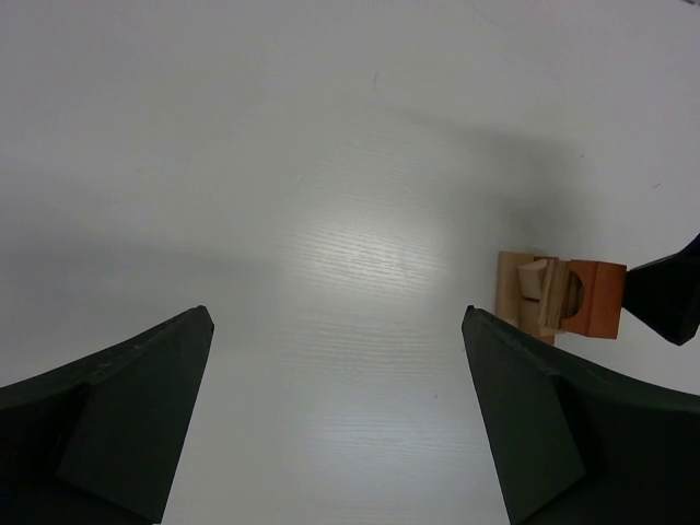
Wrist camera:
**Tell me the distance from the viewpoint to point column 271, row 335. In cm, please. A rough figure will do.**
Along the camera's viewing axis, point column 271, row 335 is 37cm out.

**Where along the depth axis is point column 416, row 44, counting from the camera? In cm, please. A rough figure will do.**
In camera coordinates, point column 416, row 44 has a depth of 39cm.

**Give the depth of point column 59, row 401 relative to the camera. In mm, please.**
The camera is separated from point column 59, row 401 by 73mm.

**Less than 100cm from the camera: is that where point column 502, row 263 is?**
yep

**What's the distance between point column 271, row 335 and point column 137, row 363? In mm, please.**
The actual distance between point column 271, row 335 and point column 137, row 363 is close to 272mm.

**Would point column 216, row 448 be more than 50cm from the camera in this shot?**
nope

